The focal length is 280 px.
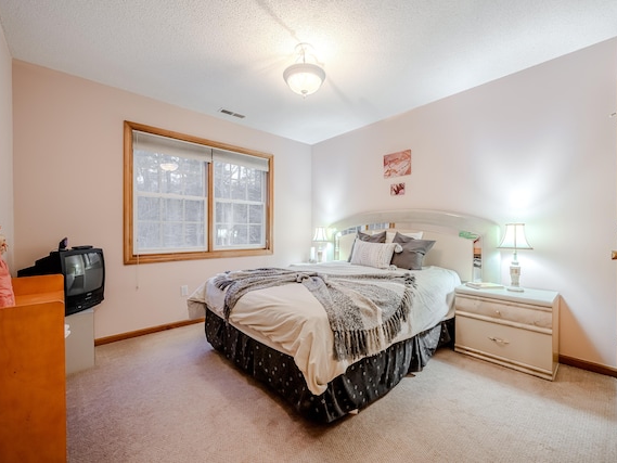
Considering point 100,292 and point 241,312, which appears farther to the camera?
point 100,292

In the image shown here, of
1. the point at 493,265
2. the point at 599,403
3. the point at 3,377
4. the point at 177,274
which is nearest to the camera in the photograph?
the point at 3,377

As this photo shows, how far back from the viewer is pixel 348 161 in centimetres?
432

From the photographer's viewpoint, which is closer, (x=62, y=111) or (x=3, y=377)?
(x=3, y=377)

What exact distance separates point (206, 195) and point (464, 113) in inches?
127

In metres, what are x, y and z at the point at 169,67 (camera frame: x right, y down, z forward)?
(-1.28, -1.51, 2.61)

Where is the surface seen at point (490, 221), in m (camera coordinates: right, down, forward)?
(1.87, -0.10, 2.89)

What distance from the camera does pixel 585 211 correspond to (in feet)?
7.69

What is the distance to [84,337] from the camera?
7.63 ft

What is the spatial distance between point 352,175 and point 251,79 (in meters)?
2.02

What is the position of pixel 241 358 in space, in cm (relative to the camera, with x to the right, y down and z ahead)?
(-54, 101, 225)

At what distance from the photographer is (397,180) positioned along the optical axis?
3.70 metres

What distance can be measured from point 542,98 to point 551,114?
178 mm

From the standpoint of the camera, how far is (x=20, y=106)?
2.48 metres

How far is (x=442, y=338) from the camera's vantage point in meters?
2.62

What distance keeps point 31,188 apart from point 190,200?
4.78ft

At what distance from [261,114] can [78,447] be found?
3.48 metres

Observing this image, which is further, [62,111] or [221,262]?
[221,262]

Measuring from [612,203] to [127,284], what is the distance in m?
4.50

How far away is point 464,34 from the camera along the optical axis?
2.16 meters

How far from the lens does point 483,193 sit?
2.96m

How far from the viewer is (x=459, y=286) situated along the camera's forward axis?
8.84ft

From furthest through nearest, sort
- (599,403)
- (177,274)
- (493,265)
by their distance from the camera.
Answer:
(177,274)
(493,265)
(599,403)
